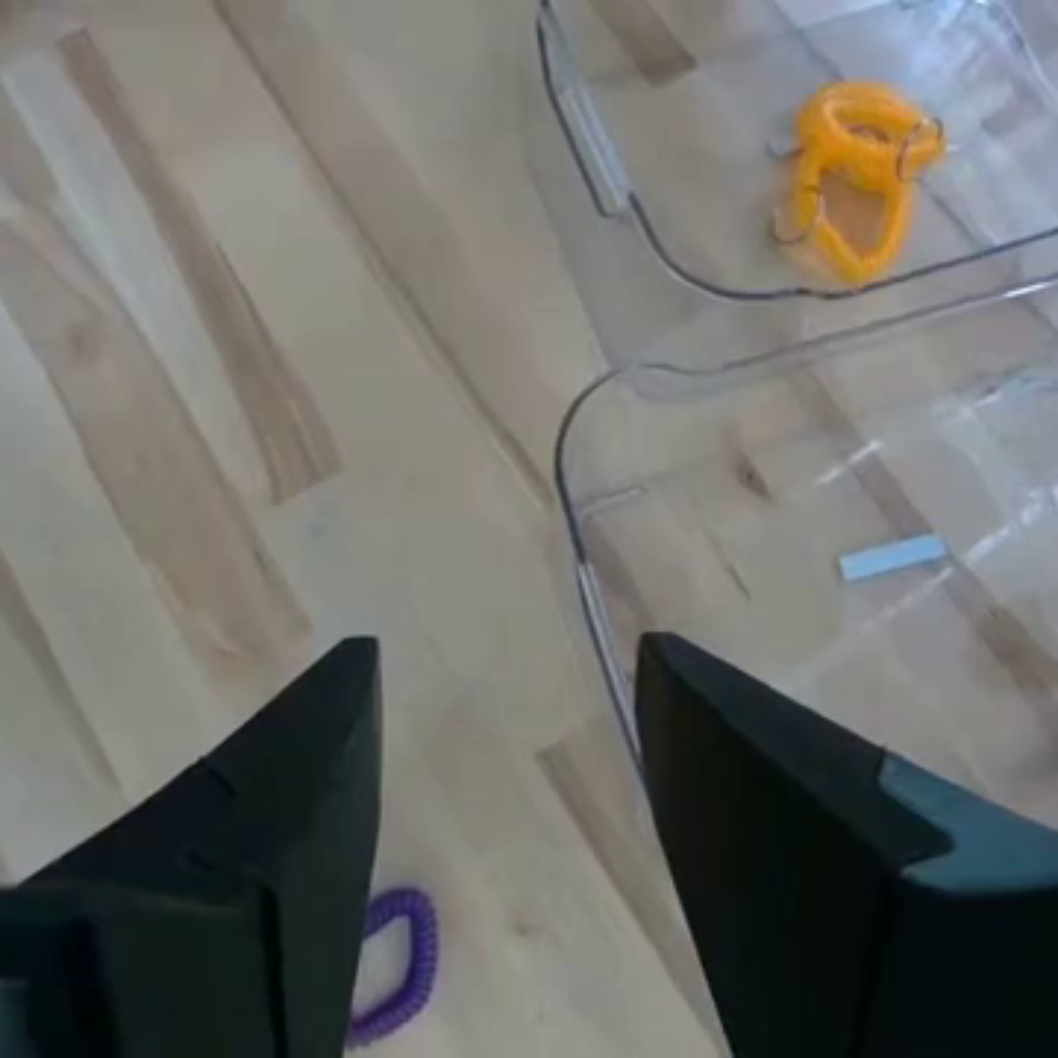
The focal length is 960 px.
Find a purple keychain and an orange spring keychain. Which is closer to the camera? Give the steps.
Purple keychain: at (404, 900), depth ≈ 32.7 cm
Orange spring keychain: at (868, 133), depth ≈ 39.2 cm
Comparison: 32.7 < 39.2
Closer to the camera: purple keychain
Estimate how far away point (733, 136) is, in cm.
40.7
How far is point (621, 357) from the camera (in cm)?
38.2
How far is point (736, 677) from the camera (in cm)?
9.6
